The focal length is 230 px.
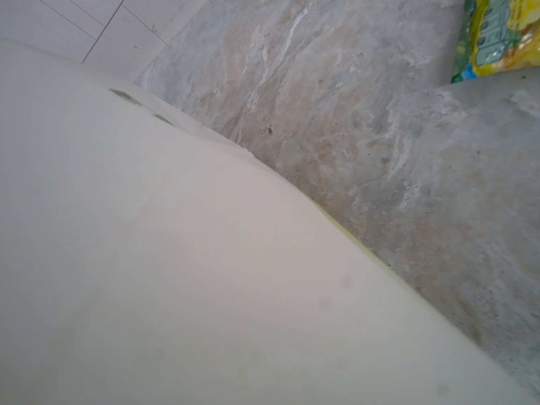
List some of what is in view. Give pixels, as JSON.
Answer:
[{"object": "white bag wall", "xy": [177, 262]}]

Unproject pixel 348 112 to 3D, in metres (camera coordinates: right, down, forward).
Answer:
(0.069, -0.073, 0.202)

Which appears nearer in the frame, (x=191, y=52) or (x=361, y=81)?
(x=361, y=81)

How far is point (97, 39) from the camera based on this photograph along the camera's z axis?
0.469 metres

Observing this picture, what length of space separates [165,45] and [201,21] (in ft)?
0.444

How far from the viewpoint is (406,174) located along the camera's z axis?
0.536 ft

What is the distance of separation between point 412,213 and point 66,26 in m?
0.625

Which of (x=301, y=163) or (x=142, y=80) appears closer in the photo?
(x=301, y=163)

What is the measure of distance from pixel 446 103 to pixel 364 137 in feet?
0.184

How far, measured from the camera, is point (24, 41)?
0.463 meters

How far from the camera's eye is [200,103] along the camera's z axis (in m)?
0.344

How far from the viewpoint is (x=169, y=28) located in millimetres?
457

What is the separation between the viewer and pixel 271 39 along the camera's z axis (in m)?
0.282

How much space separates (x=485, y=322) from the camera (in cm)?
12.1

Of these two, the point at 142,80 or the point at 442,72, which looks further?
the point at 142,80

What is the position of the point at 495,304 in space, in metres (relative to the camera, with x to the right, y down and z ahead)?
(0.129, 0.055, 0.121)

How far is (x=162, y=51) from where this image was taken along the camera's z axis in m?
0.455

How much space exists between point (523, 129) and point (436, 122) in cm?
4.4
